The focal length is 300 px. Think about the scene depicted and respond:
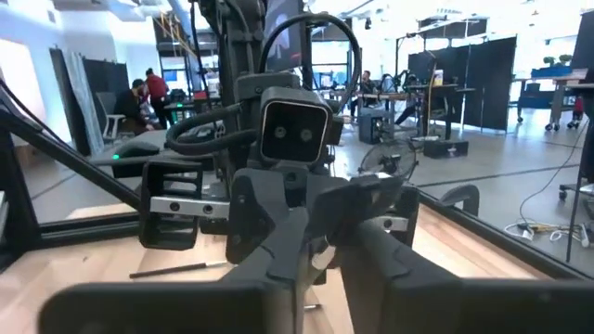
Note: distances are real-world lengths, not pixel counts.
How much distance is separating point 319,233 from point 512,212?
2.887 m

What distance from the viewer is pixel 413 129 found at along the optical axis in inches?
177.47

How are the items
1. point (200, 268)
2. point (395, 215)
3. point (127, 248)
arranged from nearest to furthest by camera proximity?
point (395, 215) → point (200, 268) → point (127, 248)

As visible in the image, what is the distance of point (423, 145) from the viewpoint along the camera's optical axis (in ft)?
13.460

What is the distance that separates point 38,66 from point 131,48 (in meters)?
1.195

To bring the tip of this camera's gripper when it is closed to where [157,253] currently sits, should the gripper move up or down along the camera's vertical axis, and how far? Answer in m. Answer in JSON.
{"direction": "down", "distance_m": 0.117}

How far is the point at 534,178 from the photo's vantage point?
10.010 feet

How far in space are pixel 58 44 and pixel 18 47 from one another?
49.6 centimetres

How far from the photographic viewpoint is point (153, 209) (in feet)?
0.605

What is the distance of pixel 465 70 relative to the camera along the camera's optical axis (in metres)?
4.506

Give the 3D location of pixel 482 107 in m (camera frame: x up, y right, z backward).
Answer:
(0.935, 2.860, -4.540)

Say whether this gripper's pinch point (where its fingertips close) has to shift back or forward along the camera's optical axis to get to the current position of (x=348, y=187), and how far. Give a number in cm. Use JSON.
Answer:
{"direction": "back", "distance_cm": 3.1}

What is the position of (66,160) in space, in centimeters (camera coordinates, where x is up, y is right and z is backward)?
(1.2, -37.0, -48.3)

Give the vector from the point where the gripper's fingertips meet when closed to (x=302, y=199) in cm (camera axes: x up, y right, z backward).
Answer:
(-0.2, -0.6, -8.4)

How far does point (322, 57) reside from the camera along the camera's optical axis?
190.99 inches

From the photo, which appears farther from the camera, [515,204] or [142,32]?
[142,32]

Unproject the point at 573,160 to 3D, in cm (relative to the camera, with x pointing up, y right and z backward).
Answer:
(10.0, 328.3, -350.4)

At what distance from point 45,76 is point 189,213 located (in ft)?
17.626

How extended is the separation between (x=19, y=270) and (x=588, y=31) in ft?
10.877

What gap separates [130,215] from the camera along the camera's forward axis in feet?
1.864

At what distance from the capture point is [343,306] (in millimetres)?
349

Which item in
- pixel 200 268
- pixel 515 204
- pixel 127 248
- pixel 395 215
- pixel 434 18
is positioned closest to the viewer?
pixel 395 215

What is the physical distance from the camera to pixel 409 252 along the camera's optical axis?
0.233 ft

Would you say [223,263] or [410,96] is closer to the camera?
[223,263]

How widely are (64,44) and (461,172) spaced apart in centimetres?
558.6

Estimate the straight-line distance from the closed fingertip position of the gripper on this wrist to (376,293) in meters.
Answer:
0.041

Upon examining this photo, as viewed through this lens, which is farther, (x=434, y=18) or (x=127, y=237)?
(x=434, y=18)
